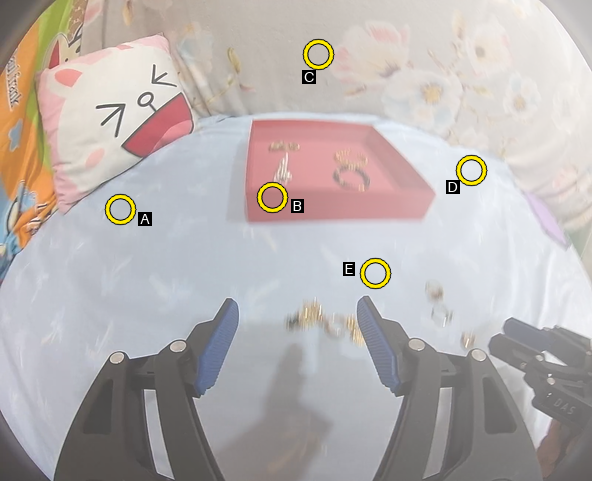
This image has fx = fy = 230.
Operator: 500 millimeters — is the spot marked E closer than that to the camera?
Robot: Yes
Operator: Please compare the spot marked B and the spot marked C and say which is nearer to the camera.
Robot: The spot marked B
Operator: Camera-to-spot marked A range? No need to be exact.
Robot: Around 262 millimeters
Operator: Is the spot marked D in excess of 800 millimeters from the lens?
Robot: No
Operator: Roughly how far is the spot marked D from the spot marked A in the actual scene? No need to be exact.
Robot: Around 708 millimeters
